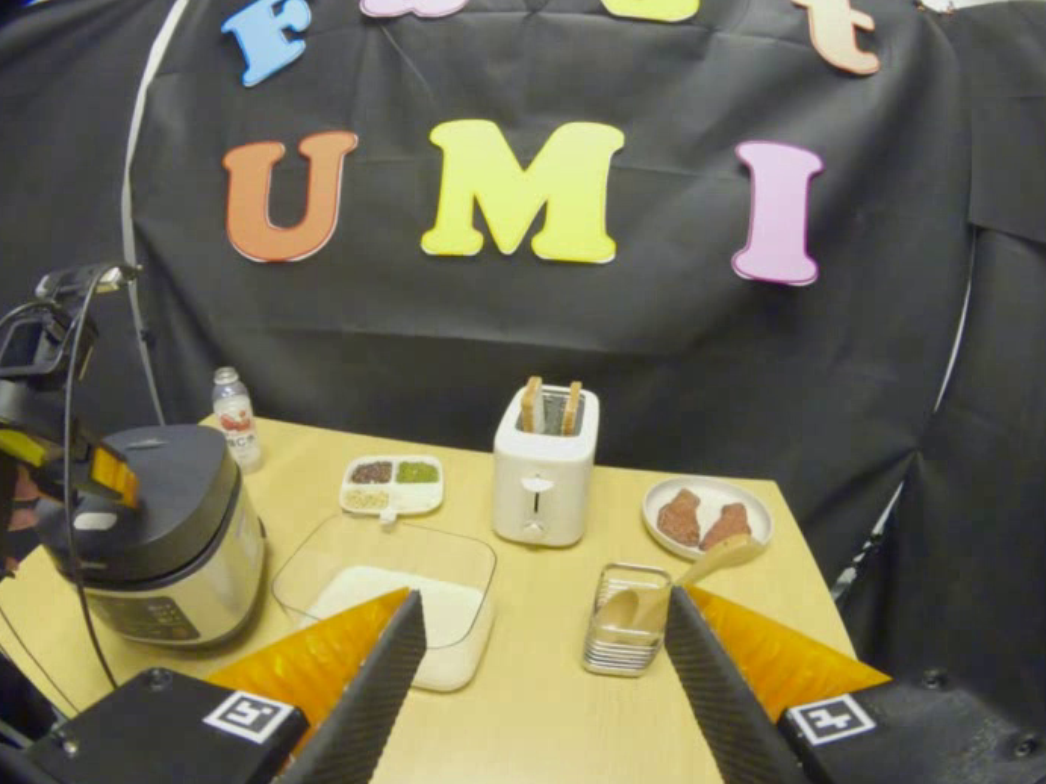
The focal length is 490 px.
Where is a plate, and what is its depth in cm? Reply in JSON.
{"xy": [713, 492], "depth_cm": 75.5}
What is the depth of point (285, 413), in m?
0.974
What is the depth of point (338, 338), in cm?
90.3
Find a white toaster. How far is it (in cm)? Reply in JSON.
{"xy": [545, 462], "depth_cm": 58.3}
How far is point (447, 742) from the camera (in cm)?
34.8
